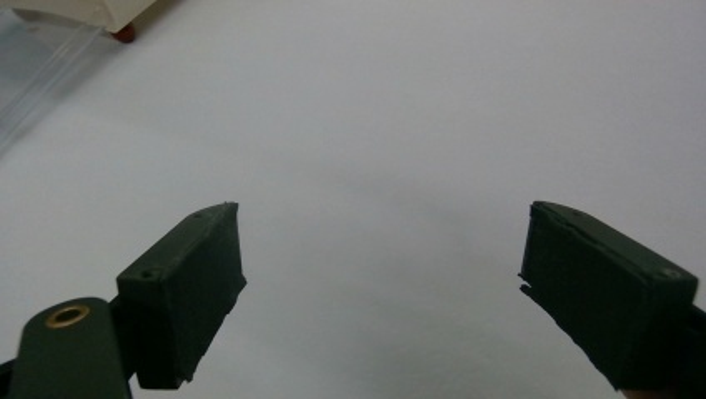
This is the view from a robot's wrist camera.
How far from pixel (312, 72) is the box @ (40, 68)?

Roughly 19.8 cm

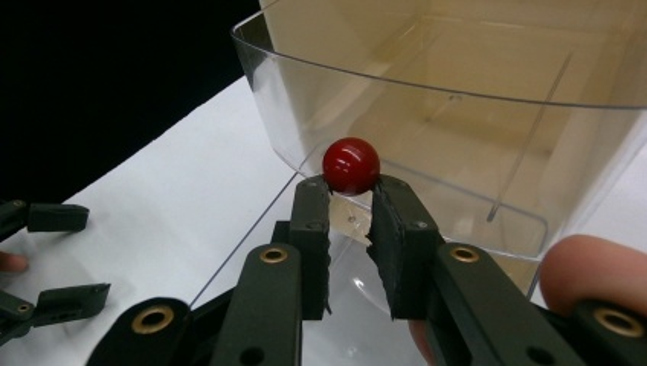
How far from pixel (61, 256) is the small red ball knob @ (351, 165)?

Roughly 29.6 cm

